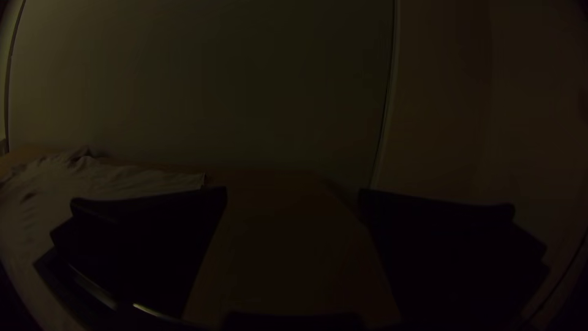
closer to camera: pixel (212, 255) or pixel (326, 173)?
Pixel (212, 255)
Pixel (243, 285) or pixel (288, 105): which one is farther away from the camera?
Pixel (288, 105)
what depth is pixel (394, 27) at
About 615 millimetres
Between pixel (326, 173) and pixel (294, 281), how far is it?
About 477 millimetres
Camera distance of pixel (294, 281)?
About 210 millimetres
